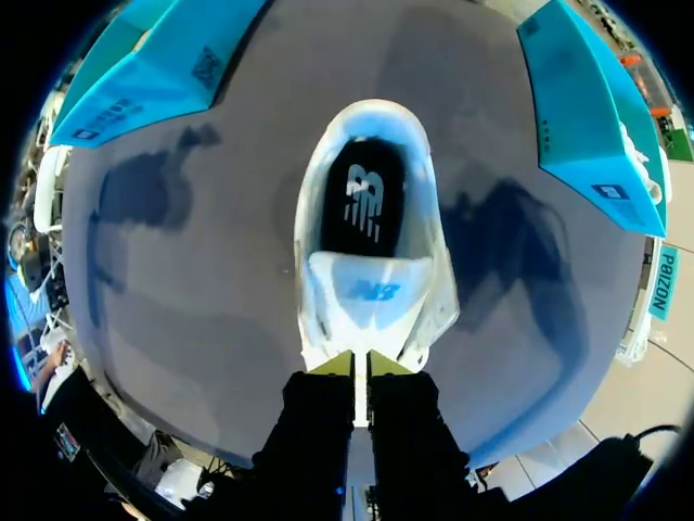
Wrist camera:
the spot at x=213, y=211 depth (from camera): 20.0 cm
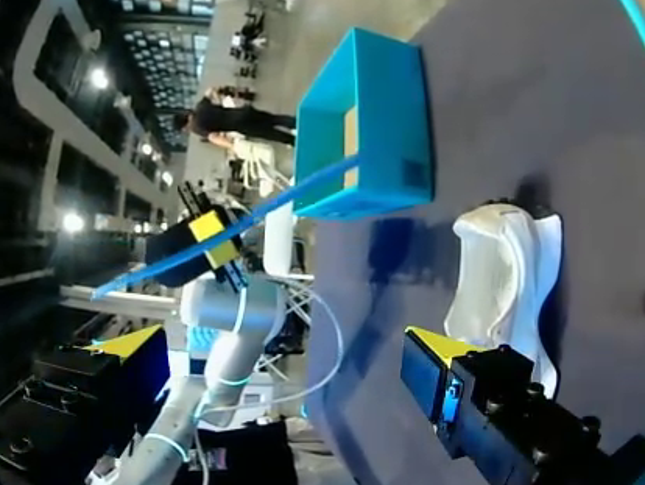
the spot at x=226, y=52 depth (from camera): 628.3 cm
